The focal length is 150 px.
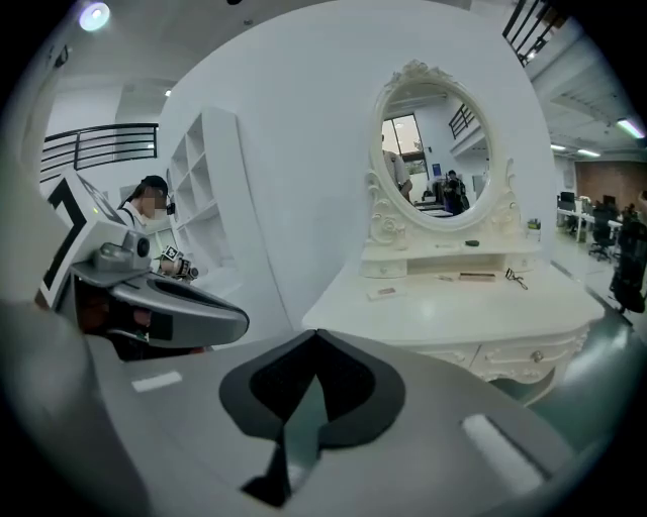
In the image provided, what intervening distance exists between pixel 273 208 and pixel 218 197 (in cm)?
32.6

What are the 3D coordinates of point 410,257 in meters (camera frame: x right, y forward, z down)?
(0.322, 0.499, 0.012)

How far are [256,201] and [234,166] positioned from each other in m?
0.271

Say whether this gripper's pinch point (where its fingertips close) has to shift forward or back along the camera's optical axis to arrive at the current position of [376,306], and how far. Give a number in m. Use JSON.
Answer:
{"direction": "forward", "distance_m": 0.319}

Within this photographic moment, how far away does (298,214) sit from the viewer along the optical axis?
0.836 meters

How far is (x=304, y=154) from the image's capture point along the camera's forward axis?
705 millimetres

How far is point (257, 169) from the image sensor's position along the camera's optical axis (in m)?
0.852

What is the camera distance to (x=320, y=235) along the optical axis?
817 mm

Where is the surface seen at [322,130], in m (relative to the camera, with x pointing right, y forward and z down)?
(0.010, 0.622, -0.603)

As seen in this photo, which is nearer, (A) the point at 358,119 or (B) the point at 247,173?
(A) the point at 358,119

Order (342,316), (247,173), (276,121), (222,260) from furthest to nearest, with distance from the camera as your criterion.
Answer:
(222,260) → (247,173) → (276,121) → (342,316)

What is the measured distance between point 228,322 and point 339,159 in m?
0.757

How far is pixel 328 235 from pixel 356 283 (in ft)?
1.045

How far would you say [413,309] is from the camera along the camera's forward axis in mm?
370

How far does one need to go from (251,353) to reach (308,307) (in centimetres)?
103.3

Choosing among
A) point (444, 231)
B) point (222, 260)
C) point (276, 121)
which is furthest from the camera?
point (222, 260)

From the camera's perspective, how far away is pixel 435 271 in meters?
0.519

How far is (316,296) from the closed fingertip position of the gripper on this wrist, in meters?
0.893

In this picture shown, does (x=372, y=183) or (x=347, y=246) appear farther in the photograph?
(x=347, y=246)

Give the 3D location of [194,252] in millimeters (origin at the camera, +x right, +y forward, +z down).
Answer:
(-1119, 1128, -15)

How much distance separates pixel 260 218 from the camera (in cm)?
97.0

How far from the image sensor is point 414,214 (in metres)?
0.543

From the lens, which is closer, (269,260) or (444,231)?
(444,231)

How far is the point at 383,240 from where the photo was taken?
644 mm

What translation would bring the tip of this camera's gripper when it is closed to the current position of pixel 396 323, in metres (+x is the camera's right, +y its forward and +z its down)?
(0.199, 0.238, 0.122)

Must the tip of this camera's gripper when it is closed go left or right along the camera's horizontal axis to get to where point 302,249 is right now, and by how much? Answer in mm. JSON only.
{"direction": "left", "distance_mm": 101}

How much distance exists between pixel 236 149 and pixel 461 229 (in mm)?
1300
